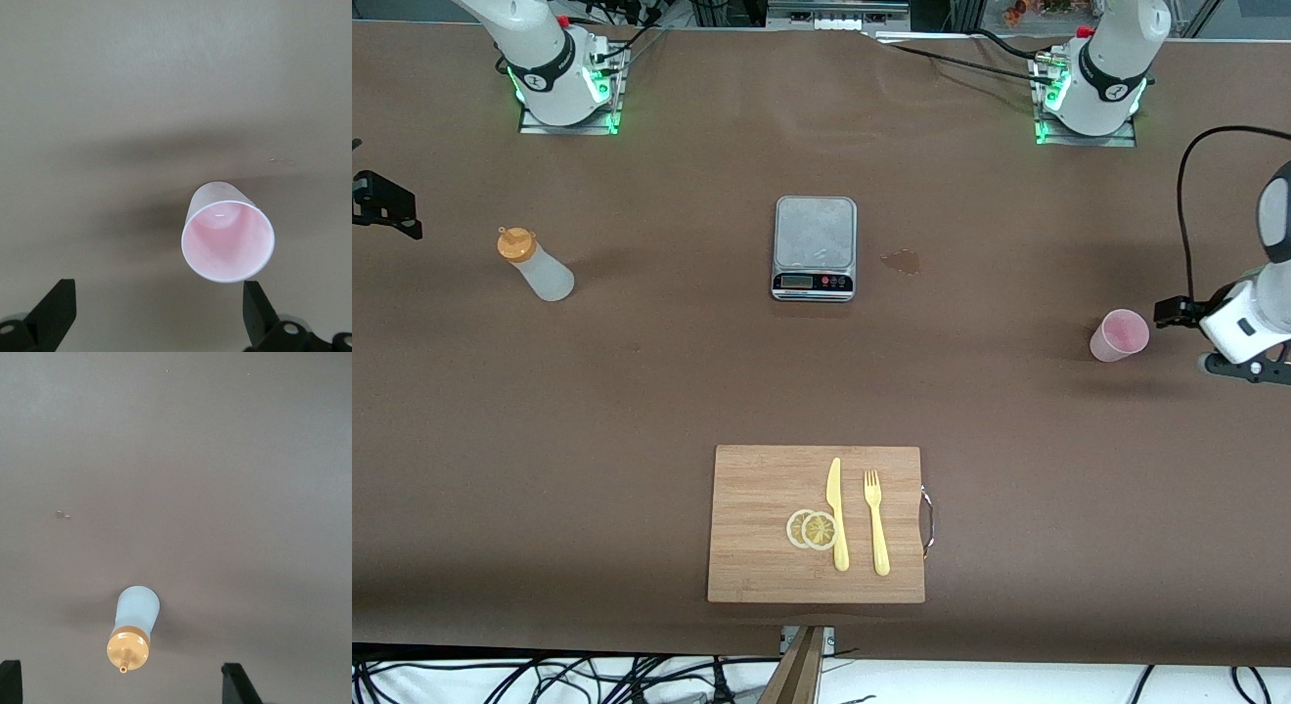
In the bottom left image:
**How far am I from the bottle at (132, 631), measured at the fingertips?
[1] 27.2 cm
[2] 18.2 cm**
[1]

